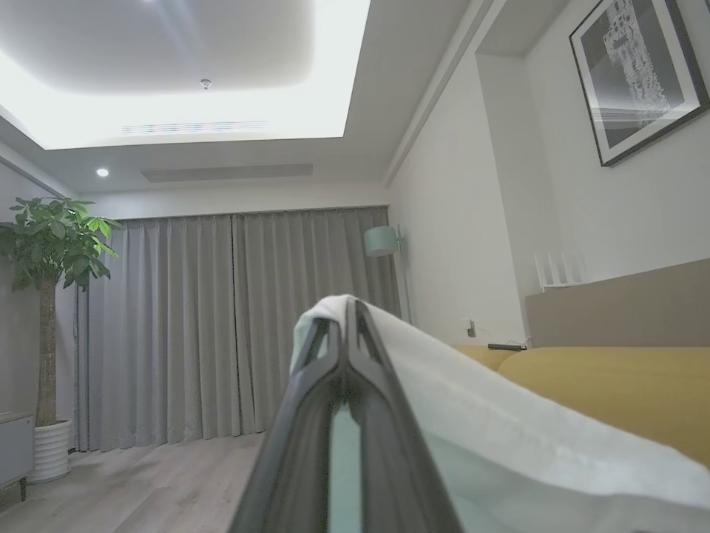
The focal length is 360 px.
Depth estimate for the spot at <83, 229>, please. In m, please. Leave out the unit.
2.54
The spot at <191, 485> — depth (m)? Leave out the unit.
1.97
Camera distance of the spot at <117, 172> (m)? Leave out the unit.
3.10
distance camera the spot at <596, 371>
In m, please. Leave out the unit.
0.91
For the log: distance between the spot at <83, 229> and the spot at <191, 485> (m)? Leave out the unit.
1.95
